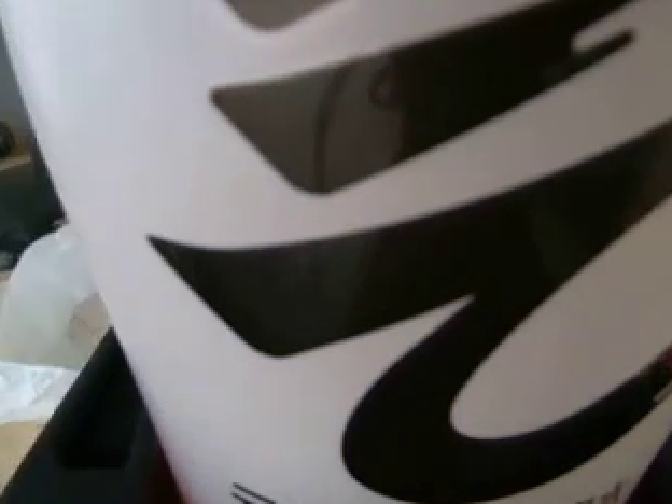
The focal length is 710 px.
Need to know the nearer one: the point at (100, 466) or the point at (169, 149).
The point at (169, 149)
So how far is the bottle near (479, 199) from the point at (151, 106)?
2.3 cm
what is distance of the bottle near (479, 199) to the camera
4.7 cm
